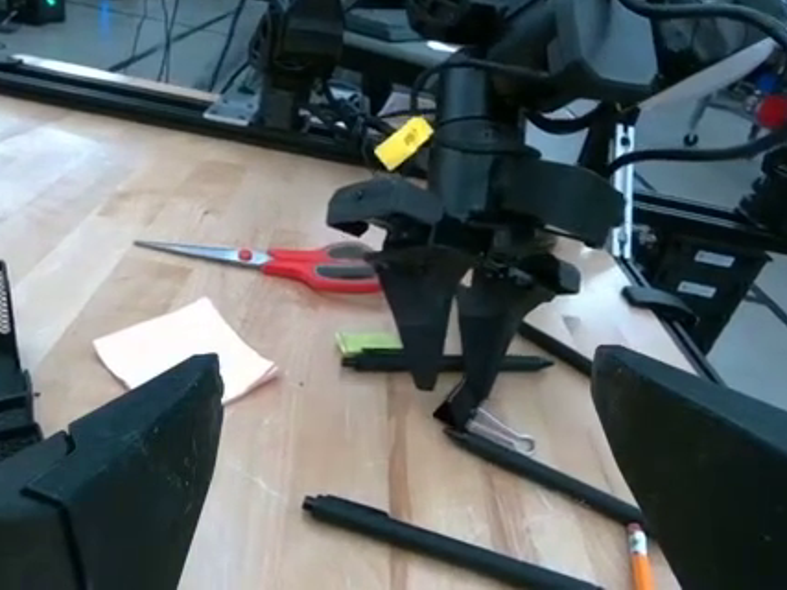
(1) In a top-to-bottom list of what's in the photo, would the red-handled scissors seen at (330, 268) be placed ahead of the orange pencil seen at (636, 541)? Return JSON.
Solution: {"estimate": "yes"}
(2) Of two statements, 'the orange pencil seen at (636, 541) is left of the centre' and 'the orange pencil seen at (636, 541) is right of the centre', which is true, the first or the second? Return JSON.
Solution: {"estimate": "the second"}
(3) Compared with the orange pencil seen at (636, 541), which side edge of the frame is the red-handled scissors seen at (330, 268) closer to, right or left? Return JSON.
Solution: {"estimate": "left"}
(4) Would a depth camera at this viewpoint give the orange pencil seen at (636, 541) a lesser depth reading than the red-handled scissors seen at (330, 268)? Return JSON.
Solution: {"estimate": "yes"}
